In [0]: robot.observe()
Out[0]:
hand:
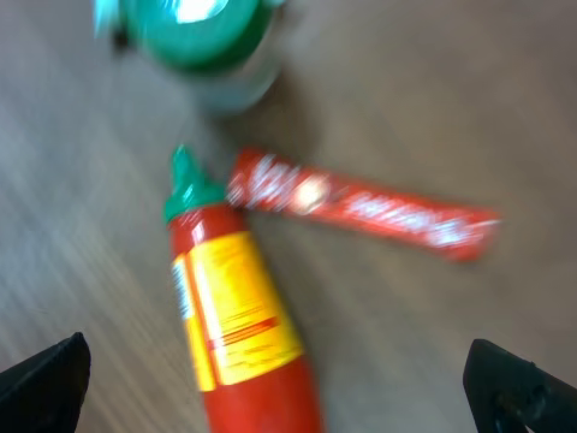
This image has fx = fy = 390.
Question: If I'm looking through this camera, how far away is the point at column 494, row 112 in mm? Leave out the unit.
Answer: 229

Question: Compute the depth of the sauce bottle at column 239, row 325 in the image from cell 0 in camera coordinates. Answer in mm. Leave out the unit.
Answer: 186

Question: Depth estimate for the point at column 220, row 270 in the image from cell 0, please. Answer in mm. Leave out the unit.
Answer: 195

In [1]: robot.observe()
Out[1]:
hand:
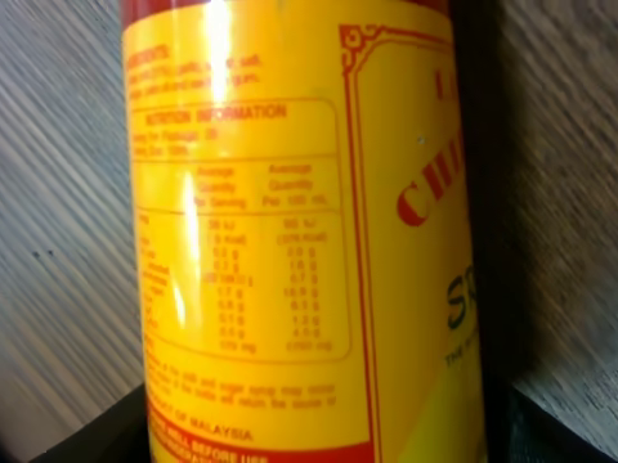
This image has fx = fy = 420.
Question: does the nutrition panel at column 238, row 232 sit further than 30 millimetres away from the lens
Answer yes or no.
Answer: Yes.

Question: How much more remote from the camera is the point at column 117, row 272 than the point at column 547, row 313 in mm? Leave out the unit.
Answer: 58

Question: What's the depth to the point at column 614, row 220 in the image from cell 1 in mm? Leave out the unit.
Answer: 71

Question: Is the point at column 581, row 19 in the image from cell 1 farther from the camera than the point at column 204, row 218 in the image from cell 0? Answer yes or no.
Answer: No.

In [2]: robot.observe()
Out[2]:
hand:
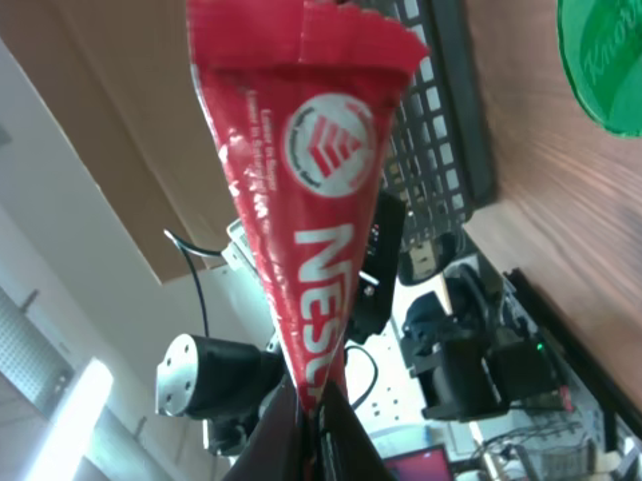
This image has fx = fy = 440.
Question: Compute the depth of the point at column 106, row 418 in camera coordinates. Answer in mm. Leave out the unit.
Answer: 3174

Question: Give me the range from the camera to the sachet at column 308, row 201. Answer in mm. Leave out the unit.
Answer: 66

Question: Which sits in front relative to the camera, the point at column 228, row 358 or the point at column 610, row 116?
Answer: point at column 610, row 116

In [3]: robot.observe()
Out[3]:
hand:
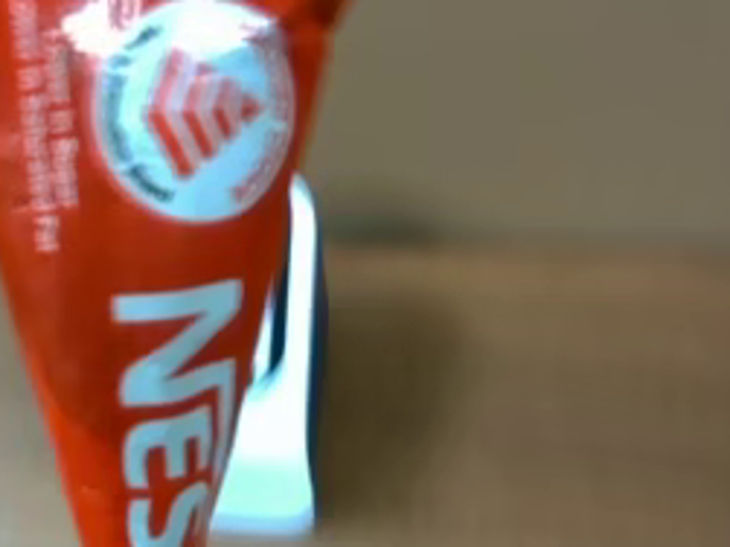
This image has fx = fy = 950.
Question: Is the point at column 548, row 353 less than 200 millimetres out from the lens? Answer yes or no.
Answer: No.

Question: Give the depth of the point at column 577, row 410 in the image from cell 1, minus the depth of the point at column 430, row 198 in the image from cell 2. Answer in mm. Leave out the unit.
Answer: -490

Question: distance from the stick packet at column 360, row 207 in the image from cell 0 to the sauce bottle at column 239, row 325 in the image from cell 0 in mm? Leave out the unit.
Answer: 98

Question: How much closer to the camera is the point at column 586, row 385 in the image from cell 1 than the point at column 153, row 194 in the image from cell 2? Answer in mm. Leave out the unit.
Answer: 899

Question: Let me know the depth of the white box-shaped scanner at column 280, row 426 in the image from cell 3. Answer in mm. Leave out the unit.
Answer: 336

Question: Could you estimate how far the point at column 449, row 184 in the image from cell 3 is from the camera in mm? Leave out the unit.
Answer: 435

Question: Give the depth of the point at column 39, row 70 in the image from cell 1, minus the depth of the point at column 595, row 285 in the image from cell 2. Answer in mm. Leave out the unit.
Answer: -268

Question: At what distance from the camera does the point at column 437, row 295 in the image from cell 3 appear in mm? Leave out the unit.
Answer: 443

